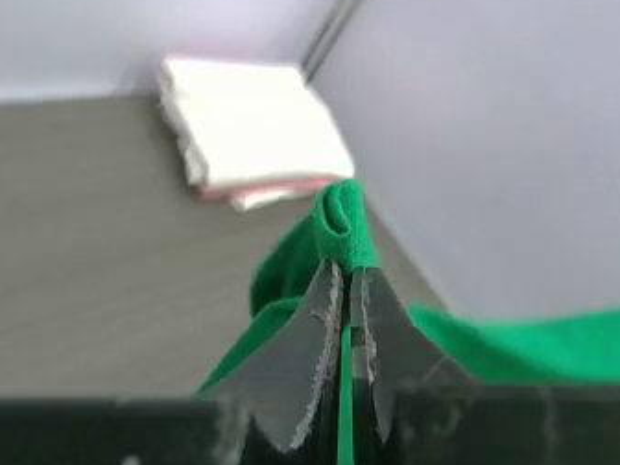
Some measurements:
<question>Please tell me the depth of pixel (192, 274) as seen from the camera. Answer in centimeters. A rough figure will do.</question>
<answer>It's roughly 89 centimeters from the lens.</answer>
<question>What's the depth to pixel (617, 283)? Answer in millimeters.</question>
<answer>That's 925 millimeters.</answer>
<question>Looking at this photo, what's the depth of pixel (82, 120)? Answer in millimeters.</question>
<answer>971 millimeters, roughly.</answer>
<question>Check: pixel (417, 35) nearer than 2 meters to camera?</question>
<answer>Yes.</answer>
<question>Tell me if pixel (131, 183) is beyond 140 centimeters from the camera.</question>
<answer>No.</answer>
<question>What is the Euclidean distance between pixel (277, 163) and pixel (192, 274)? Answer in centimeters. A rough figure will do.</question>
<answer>Roughly 20 centimeters.</answer>
